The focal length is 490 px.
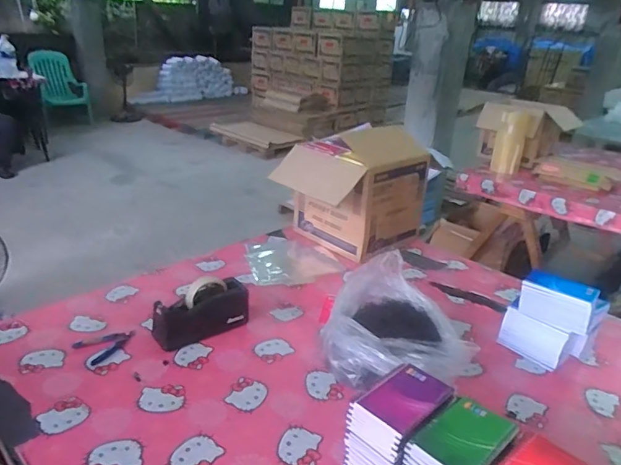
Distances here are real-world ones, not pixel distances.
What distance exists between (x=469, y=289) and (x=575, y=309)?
389 millimetres

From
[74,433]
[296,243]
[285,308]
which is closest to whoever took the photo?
[74,433]

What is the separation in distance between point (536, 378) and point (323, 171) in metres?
0.853

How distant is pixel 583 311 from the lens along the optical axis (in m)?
0.988

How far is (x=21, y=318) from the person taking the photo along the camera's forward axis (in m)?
1.122

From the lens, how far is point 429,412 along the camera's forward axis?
2.250ft

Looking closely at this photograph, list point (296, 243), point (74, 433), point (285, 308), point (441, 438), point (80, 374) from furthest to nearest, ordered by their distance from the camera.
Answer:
1. point (296, 243)
2. point (285, 308)
3. point (80, 374)
4. point (74, 433)
5. point (441, 438)

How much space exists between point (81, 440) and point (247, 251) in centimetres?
79.4

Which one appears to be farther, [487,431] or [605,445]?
[605,445]

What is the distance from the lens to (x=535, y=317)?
3.451 ft

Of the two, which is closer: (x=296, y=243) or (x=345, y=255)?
(x=345, y=255)

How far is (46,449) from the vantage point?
0.805 metres

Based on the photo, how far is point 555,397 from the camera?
979mm

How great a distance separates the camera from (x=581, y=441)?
868 mm

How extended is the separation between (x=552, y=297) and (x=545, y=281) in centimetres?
5.5

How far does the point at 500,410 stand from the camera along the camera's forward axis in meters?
0.942

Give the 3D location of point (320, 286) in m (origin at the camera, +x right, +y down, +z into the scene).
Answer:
(0.027, 0.152, 1.377)

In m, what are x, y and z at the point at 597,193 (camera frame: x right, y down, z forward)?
(1.395, -0.188, 2.388)

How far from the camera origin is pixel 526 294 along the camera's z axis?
1055mm

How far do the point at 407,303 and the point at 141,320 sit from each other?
0.612 meters

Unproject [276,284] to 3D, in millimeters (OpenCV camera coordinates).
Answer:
(-93, 144, 1357)

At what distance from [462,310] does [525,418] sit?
1.246 ft

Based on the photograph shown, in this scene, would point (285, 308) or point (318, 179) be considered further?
point (318, 179)
